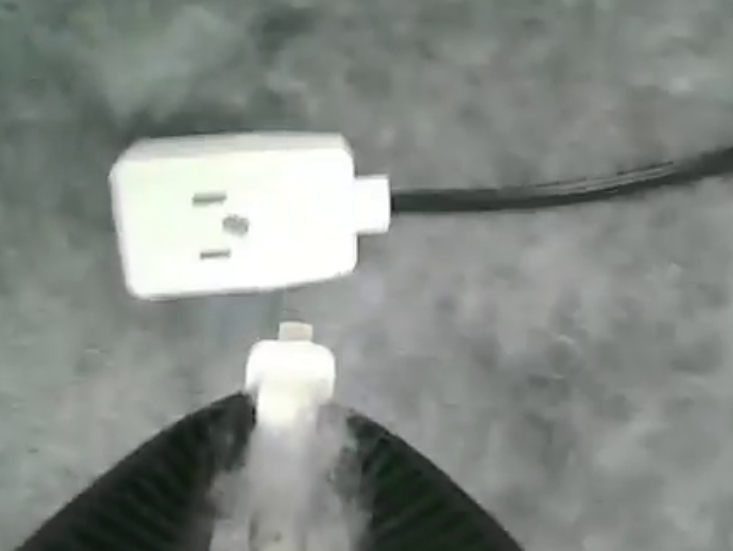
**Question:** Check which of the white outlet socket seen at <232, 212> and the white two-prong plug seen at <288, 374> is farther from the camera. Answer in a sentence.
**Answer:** When the white outlet socket seen at <232, 212> and the white two-prong plug seen at <288, 374> are compared by camera distance, the farther is the white outlet socket.

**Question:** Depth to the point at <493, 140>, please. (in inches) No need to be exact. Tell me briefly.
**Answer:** The depth of the point at <493, 140> is 7 in.

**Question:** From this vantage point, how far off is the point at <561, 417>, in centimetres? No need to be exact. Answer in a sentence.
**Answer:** The estimated depth of the point at <561, 417> from the camera is 20 cm.

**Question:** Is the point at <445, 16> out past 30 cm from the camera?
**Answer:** no

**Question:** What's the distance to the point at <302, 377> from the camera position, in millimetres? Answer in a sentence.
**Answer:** Relative to the camera, the point at <302, 377> sits at a depth of 117 mm.

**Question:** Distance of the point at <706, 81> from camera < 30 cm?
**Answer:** yes

